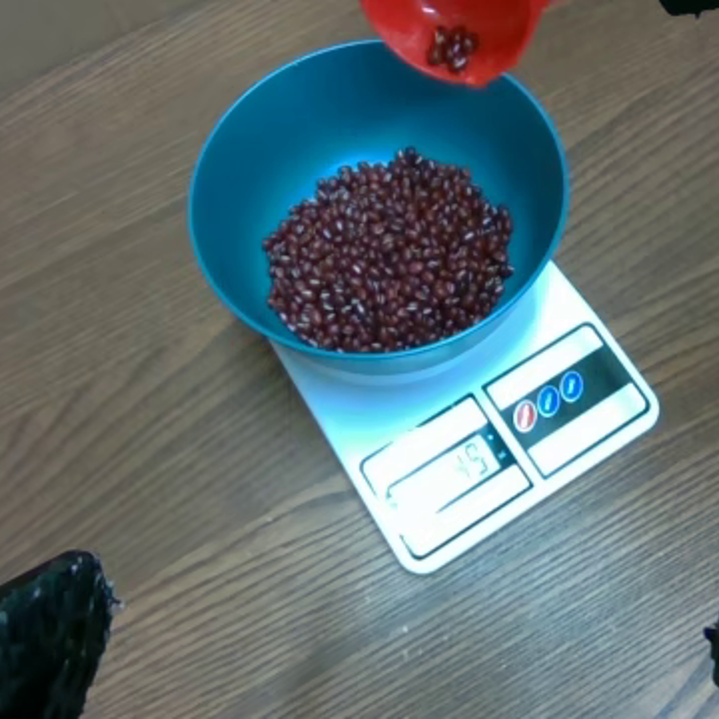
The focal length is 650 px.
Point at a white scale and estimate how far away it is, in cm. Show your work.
Position in the image: (464, 438)
Endpoints: (344, 465), (594, 315)
Span in the image = √((594 - 344)² + (465 - 315)²) = 292 px
Physical span ≈ 15.1 cm
Distance = focal length × physical span / span in the image = 650 × 15.1 / 292 = 33.6 cm
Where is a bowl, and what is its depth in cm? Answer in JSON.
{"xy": [344, 108], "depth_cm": 34.0}
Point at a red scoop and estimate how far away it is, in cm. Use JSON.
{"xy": [498, 38], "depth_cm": 22.3}
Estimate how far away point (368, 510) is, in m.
0.332
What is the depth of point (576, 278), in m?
0.375
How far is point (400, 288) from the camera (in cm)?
31.4
